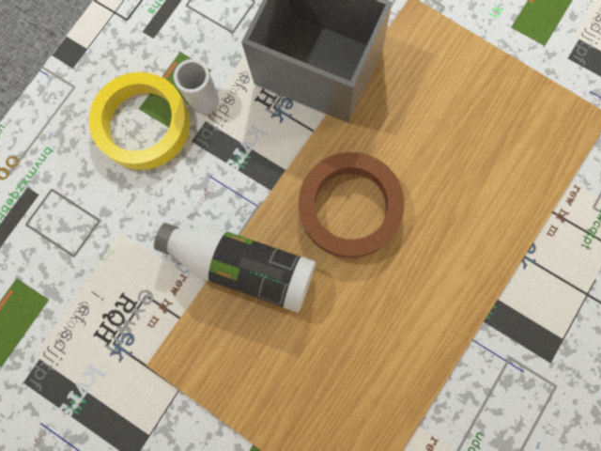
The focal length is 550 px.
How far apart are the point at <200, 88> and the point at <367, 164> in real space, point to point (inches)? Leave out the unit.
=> 7.4
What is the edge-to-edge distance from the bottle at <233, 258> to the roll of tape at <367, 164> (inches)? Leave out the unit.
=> 0.7
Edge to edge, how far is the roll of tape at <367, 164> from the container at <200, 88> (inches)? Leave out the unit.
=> 5.2
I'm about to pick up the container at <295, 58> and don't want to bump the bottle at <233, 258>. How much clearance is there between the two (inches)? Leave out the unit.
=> 6.3
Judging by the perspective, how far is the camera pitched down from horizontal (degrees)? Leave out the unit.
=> 79
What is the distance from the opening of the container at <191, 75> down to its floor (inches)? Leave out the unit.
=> 2.1
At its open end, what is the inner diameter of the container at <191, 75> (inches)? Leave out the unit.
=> 1.2
